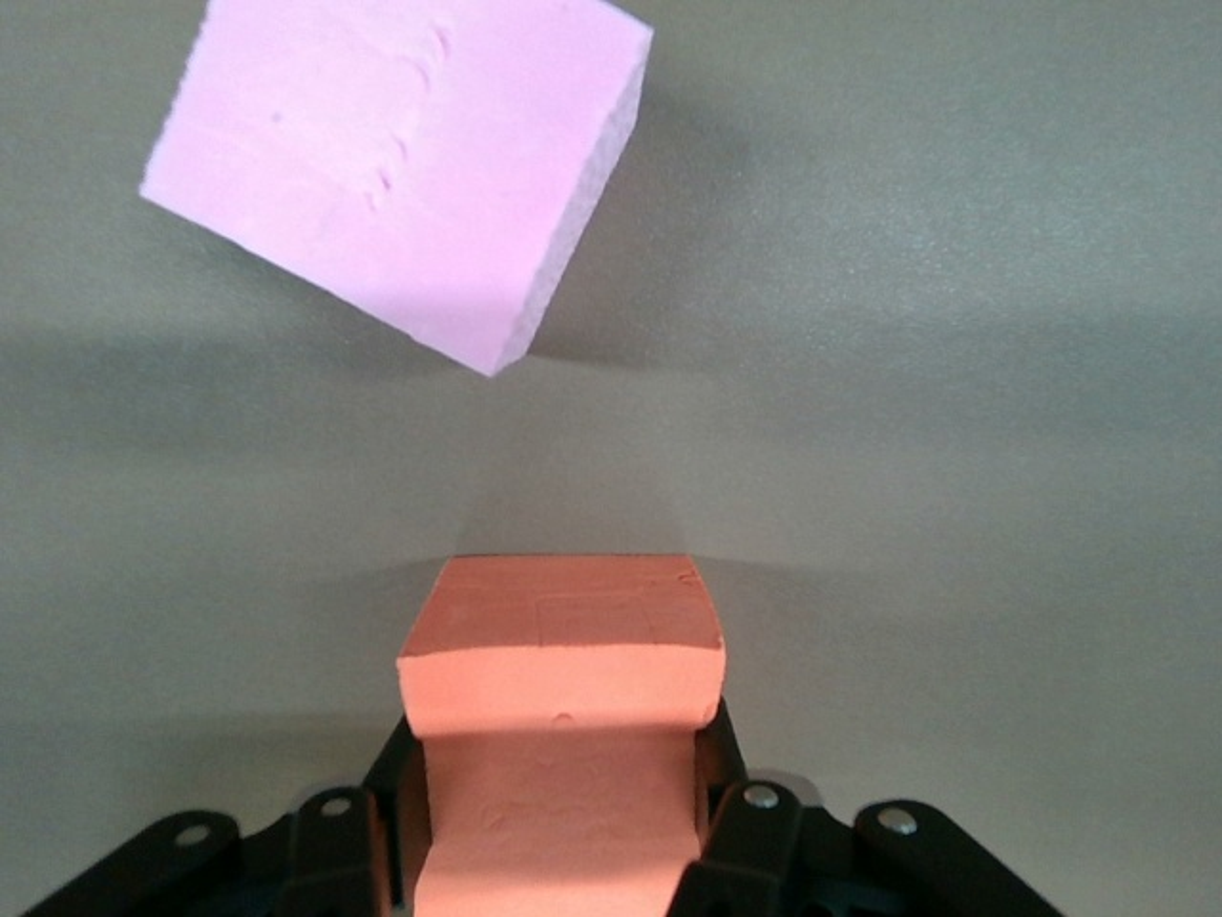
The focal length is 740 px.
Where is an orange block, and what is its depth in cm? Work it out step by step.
Position in the image: (562, 677)
Edge pixels: (419, 736), (692, 736)
Span in the image = 692 - 419 = 273 px
Real span ~ 5.2 cm
Depth = focal length * real span / span in the image = 740 * 5.2 / 273 = 14.1 cm
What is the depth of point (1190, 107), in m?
0.17
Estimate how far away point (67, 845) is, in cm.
20.4
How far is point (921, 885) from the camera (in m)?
0.09
